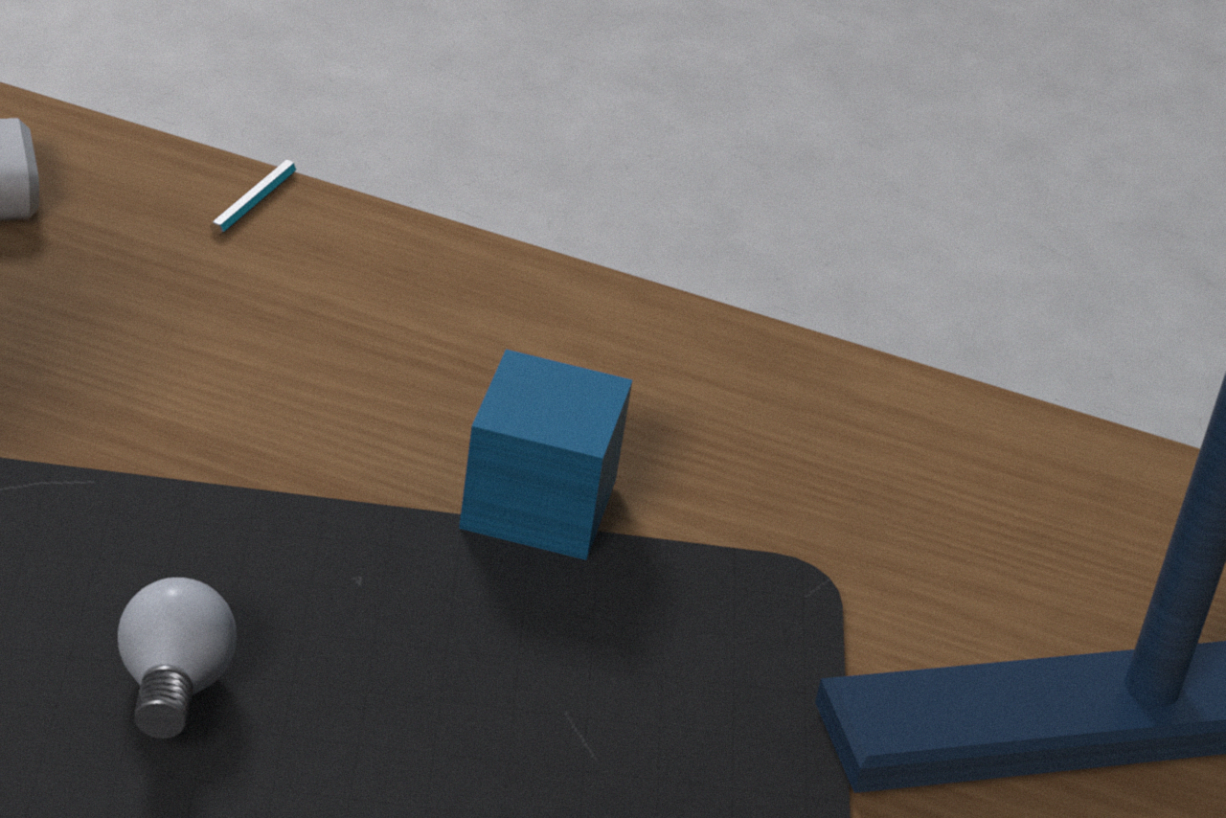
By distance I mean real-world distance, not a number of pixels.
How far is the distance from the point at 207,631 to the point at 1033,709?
196mm

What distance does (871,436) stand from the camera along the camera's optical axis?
77.5 centimetres

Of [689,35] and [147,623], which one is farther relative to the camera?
[689,35]

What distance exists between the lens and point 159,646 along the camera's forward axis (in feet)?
2.112

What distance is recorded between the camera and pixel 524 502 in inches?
28.00

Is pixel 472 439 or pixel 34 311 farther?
pixel 34 311

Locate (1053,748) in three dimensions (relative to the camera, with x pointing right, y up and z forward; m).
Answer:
(0.103, -0.080, 0.671)

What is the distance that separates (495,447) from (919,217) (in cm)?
134.6

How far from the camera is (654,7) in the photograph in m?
2.202

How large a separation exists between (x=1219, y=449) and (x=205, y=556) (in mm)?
245

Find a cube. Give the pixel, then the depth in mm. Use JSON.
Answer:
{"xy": [544, 454], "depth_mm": 701}

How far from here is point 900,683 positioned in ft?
2.228

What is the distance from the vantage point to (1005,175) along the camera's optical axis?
207.6 centimetres

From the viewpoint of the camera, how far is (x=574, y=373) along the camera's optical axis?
72.2 centimetres

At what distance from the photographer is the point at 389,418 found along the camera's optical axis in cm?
75.5

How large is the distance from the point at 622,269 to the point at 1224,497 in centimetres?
129.1

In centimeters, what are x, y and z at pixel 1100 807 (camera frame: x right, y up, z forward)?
(11.5, -9.4, 67.4)

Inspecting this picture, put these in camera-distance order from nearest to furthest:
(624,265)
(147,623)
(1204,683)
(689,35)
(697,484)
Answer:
(147,623) → (1204,683) → (697,484) → (624,265) → (689,35)
